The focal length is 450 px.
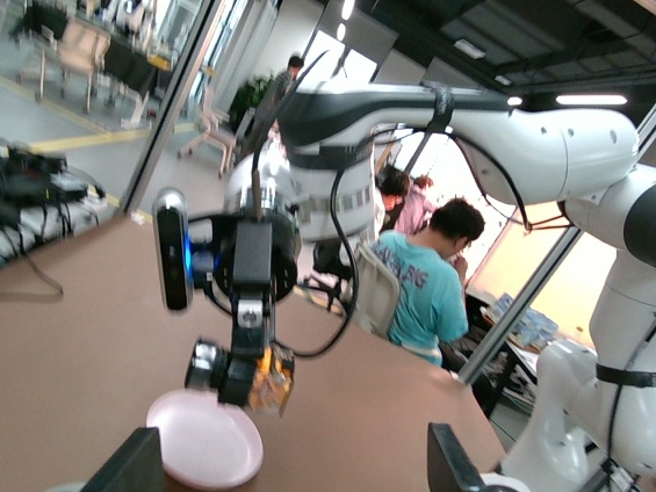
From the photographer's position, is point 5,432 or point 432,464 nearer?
point 432,464

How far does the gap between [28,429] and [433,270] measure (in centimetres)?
134.8

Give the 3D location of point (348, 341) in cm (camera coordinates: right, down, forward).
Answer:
(6.2, 28.4, 132.4)

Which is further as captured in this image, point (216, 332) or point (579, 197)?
point (216, 332)

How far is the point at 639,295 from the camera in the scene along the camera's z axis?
612 mm

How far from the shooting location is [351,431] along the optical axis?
91.9 cm

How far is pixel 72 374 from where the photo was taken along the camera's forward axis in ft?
2.244

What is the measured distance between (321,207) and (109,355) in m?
0.489

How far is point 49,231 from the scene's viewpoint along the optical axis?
1.019 m

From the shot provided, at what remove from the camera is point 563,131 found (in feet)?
1.642

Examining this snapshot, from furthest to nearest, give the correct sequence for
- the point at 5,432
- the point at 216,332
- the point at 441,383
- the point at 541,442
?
1. the point at 441,383
2. the point at 216,332
3. the point at 541,442
4. the point at 5,432

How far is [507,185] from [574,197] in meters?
0.125

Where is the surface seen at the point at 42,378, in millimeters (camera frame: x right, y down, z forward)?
(-421, 196, 648)

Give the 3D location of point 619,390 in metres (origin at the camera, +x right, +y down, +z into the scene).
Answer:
(0.429, 0.213, 0.652)

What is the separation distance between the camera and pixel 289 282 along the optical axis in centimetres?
48.4

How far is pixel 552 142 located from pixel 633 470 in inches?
20.18

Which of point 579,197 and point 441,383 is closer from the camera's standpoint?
point 579,197

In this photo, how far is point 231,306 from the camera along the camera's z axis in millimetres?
442

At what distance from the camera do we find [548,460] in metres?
0.751

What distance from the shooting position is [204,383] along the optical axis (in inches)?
17.53

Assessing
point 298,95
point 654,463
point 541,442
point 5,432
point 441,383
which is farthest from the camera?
point 441,383

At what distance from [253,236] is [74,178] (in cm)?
102.9

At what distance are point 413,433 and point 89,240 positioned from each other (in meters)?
0.905
